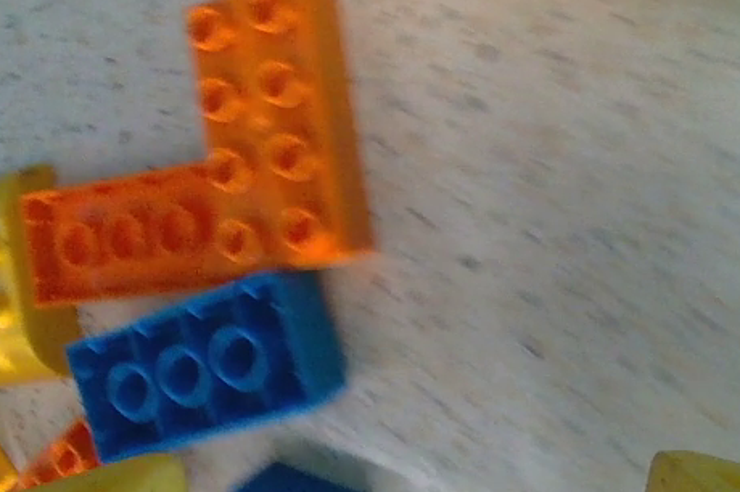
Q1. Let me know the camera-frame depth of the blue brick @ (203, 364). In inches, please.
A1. In camera coordinates, the blue brick @ (203, 364) has a depth of 6 inches.

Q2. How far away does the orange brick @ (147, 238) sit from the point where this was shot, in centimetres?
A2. The orange brick @ (147, 238) appears at a camera distance of 16 centimetres.

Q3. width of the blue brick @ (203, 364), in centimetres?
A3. The physical width of the blue brick @ (203, 364) comes out to 3 centimetres.

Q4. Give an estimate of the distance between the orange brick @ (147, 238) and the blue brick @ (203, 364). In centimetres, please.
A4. The blue brick @ (203, 364) lies at a distance from the orange brick @ (147, 238) of about 4 centimetres.

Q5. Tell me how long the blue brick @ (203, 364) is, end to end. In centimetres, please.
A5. The length of the blue brick @ (203, 364) is about 7 centimetres.

